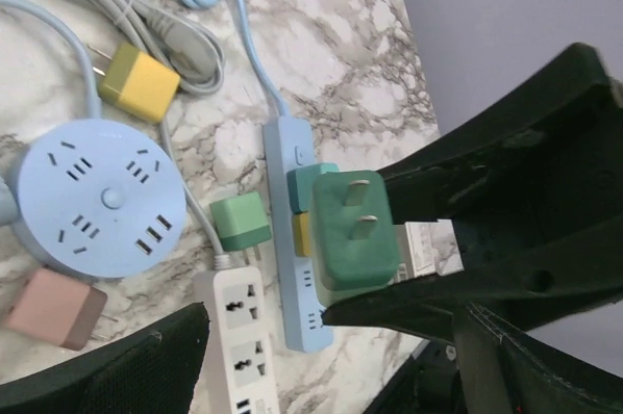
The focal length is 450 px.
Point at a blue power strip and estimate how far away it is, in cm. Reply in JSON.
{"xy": [288, 140], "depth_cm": 43.3}
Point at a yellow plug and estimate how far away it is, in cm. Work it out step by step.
Pixel: (138, 85)
Endpoints: (124, 110), (150, 57)
Size in the image = sqrt((150 - 124)^2 + (110 - 57)^2) = 59 px
Actual size ≈ 4.3 cm
Depth = focal length * actual size / size in the image = 450 * 4.3 / 59 = 32.8 cm
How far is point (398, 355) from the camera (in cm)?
59.6
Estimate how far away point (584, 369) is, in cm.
9.0
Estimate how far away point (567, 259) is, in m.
0.148
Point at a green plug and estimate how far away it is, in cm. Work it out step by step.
Pixel: (355, 255)
Endpoints: (341, 173), (361, 292)
Size in the image = sqrt((361 - 341)^2 + (292 - 173)^2) = 121 px
Actual size ≈ 4.4 cm
Depth = focal length * actual size / size in the image = 450 * 4.4 / 121 = 16.4 cm
